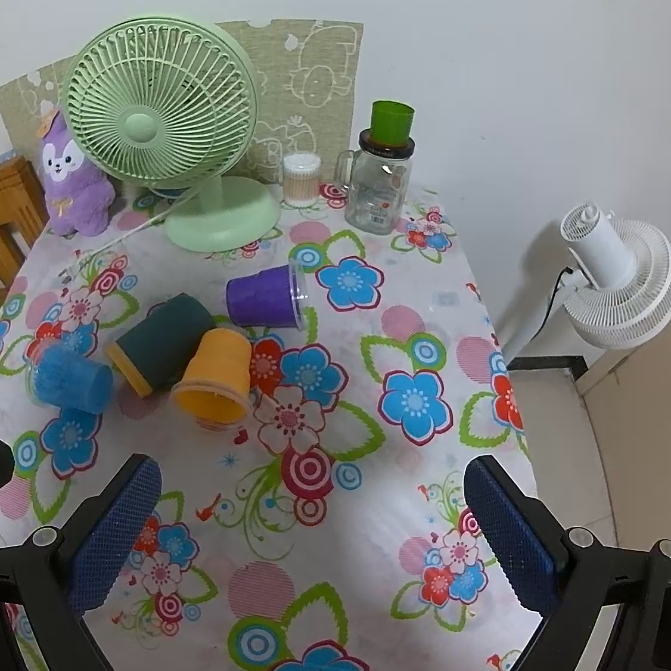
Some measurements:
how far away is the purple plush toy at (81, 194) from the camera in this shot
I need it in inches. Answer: About 17.4 inches
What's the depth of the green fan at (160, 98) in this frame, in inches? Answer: About 9.9 inches
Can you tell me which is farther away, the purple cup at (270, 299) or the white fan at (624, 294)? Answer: The white fan
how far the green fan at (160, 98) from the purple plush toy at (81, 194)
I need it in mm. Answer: About 289 millimeters
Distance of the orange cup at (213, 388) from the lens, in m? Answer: About 0.290 meters
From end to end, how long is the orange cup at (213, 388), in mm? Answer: About 94 millimeters
